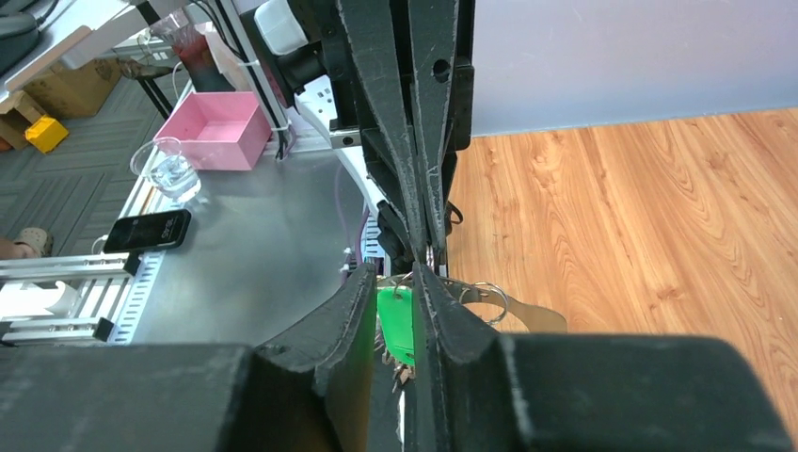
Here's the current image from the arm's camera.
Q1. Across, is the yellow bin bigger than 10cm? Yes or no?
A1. Yes.

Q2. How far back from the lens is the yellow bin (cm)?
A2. 225cm.

